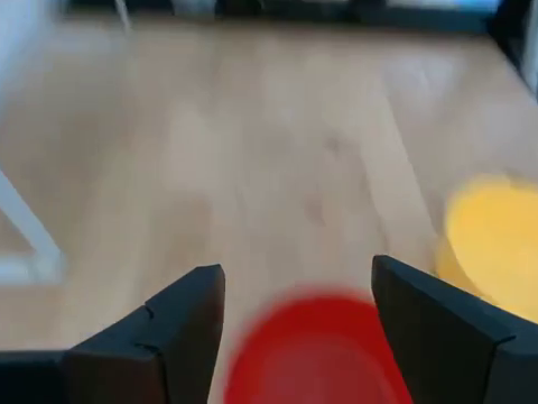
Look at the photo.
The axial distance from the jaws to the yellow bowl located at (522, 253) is 16cm.
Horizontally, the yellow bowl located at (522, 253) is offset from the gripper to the right.
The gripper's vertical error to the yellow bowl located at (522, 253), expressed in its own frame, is 8cm down.
